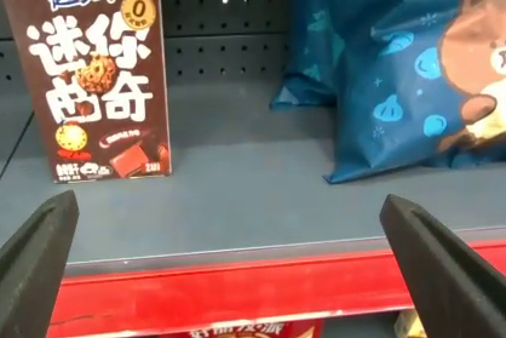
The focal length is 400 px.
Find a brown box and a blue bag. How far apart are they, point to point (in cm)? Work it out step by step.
Brown box: pixel (88, 41), depth ≈ 26.1 cm
Blue bag: pixel (456, 76), depth ≈ 27.0 cm
Difference in the image plane ≈ 24.9 cm
Depth difference = 27.0 − 26.1 = 0.9 cm
Distance = √(difference in the image plane² + depth difference²) = √(24.9² + 0.9²) = 24.9 cm
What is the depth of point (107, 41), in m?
0.26
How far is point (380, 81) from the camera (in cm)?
28.7
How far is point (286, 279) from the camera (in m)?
0.25
